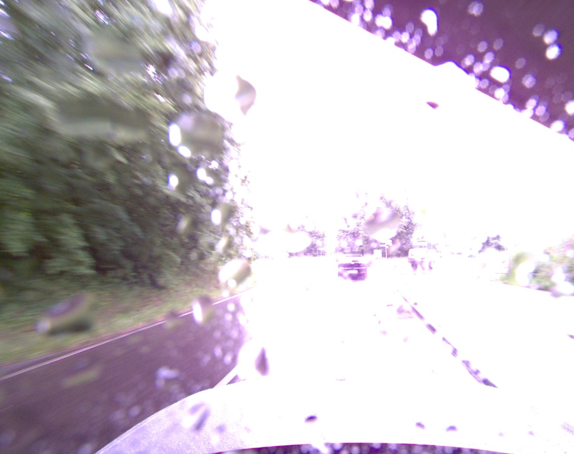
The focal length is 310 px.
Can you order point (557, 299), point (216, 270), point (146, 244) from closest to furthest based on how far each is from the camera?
point (557, 299)
point (146, 244)
point (216, 270)

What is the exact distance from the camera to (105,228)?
1112 cm

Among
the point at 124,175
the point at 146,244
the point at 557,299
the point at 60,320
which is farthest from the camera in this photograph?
the point at 146,244

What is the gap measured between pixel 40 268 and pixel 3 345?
3752mm

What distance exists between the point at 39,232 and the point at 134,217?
171 inches

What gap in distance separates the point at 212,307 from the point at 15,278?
4713mm

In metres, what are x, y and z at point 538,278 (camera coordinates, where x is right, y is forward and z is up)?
(8.93, 9.60, -1.77)

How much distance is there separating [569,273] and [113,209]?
1414cm

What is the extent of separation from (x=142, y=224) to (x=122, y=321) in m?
4.73

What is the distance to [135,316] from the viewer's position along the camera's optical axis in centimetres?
869

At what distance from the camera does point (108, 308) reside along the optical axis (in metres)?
10.1

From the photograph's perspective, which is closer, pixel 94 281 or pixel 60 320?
pixel 60 320

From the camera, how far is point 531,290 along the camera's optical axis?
30.7ft

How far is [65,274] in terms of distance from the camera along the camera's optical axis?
33.8 feet

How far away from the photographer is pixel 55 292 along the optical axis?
9.51 metres

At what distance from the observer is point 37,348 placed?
19.9 ft

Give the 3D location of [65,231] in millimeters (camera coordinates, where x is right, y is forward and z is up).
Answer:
(-4957, 8384, -168)

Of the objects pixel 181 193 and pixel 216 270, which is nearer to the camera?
pixel 181 193

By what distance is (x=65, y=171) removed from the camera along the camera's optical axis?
912 centimetres

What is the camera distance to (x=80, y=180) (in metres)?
10.6

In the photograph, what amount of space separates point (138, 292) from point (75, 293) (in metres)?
2.21

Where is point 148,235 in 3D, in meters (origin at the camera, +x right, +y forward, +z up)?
(-4.91, 12.85, -0.38)

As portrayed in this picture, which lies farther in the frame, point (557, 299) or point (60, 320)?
point (60, 320)
